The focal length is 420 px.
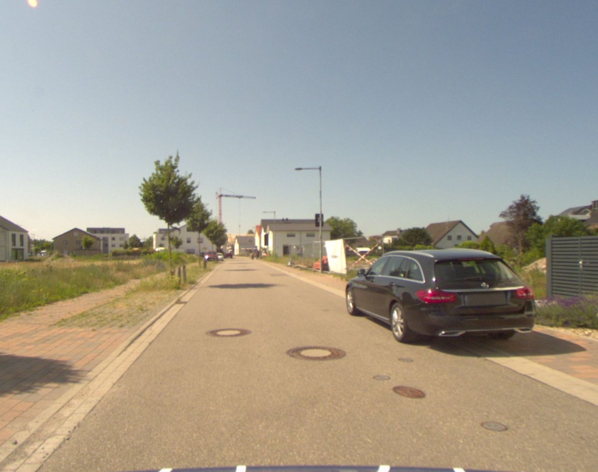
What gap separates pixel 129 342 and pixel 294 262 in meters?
33.8

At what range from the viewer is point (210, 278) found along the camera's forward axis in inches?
975

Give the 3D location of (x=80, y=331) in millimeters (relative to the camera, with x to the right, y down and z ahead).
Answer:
(-4483, 1933, 7989)

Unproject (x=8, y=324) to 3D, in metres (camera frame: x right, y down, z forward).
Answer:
(-6.38, 1.92, 8.36)

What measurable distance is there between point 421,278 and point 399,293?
0.44 metres

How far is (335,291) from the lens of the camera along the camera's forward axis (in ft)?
51.7

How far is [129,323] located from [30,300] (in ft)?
12.0

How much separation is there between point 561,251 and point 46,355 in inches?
472

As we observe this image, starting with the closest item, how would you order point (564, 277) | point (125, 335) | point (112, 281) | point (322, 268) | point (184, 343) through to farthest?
point (184, 343), point (125, 335), point (564, 277), point (112, 281), point (322, 268)

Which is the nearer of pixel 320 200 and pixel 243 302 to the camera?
pixel 243 302

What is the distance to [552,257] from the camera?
469 inches

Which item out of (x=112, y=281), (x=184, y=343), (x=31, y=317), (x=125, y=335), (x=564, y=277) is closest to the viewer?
(x=184, y=343)

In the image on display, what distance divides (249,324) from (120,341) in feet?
9.33

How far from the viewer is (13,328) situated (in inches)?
317

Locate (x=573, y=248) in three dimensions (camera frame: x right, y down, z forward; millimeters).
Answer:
(6769, 323, 11796)

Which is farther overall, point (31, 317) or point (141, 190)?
point (141, 190)

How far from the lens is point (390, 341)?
7.64 meters

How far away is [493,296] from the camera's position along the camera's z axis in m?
6.13

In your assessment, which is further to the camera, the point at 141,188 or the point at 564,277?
the point at 141,188

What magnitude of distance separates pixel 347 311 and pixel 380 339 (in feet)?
6.95

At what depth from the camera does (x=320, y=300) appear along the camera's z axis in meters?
13.5

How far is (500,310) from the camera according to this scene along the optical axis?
6192 millimetres

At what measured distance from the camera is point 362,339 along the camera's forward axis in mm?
7729
